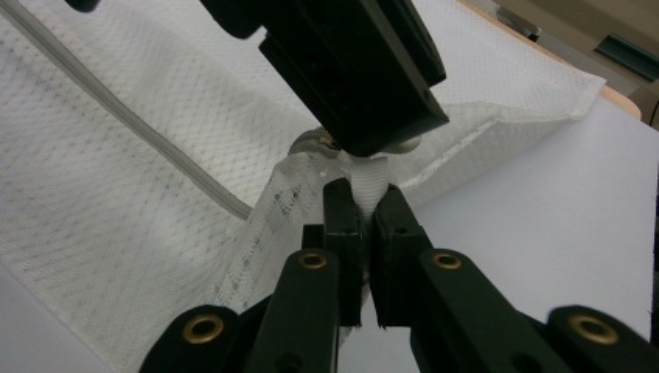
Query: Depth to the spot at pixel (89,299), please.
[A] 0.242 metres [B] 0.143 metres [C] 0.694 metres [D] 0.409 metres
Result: B
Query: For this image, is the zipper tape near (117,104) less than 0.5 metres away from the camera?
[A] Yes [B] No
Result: A
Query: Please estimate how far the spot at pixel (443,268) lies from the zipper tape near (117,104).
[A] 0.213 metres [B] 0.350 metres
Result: A
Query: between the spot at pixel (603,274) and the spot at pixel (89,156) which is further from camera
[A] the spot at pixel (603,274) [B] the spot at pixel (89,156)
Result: A
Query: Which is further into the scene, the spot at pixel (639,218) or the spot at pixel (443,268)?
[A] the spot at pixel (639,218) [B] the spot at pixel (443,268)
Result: A
